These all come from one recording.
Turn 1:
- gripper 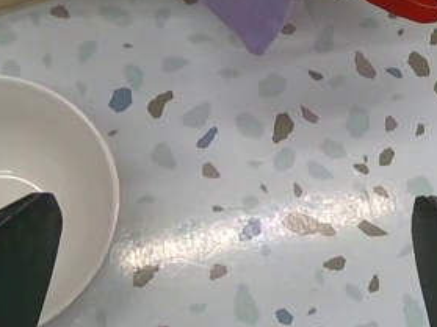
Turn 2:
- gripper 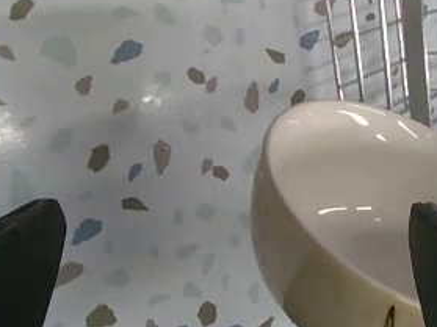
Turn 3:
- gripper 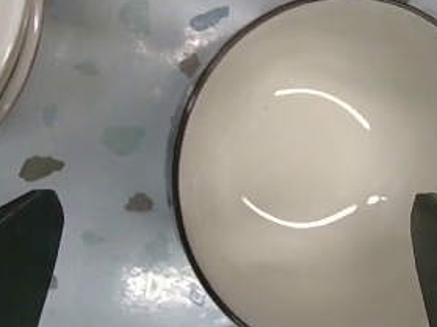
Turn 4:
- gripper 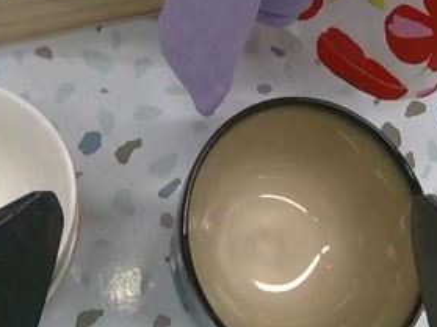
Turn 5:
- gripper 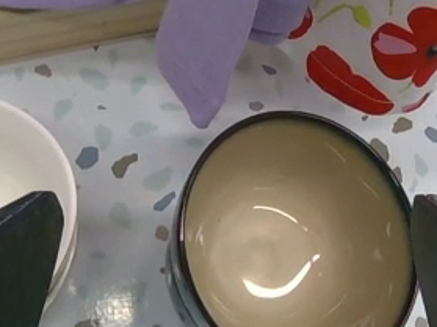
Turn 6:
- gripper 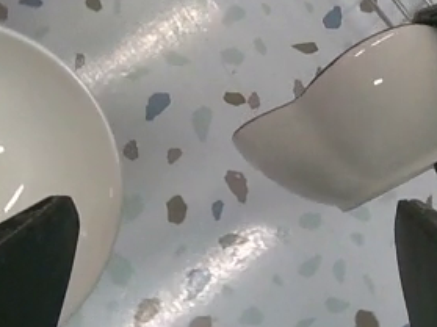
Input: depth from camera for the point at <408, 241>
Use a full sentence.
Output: The image puts the point at <408, 241> at a depth of 0.132m.
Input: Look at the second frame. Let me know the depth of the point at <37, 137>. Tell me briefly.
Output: The camera is separated from the point at <37, 137> by 0.323m.
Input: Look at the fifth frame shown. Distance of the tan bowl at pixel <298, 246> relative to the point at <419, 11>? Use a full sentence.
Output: A string stretched from the point at <419, 11> to the tan bowl at pixel <298, 246> would measure 0.143m.
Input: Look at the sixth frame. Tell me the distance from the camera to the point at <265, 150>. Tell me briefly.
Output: From the lens, the point at <265, 150> is about 0.202m away.
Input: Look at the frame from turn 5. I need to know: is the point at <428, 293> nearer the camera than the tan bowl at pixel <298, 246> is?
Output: yes
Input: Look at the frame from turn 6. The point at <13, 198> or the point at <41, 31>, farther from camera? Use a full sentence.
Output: Depth comparison of the point at <13, 198> and the point at <41, 31>: the farther is the point at <41, 31>.
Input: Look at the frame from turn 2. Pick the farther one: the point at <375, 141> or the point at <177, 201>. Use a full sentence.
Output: Between the point at <177, 201> and the point at <375, 141>, the one that lies farther from the camera is the point at <177, 201>.
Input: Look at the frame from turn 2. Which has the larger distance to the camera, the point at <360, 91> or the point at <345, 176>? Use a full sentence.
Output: Between the point at <360, 91> and the point at <345, 176>, the more distant from the lens is the point at <360, 91>.
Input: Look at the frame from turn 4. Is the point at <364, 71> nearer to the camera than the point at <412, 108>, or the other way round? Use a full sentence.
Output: From the camera's viewpoint, the closer of the point at <412, 108> and the point at <364, 71> is the point at <364, 71>.
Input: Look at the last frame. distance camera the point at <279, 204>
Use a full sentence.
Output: The distance between the camera and the point at <279, 204> comes out to 0.372m.
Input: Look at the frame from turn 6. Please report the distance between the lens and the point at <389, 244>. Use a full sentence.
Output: The point at <389, 244> has a depth from the camera of 0.393m.
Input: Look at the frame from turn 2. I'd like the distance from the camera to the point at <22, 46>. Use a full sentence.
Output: Along the camera's viewing axis, the point at <22, 46> is 0.306m out.
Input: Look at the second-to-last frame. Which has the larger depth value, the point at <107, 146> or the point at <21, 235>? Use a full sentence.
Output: Depth comparison of the point at <107, 146> and the point at <21, 235>: the farther is the point at <107, 146>.
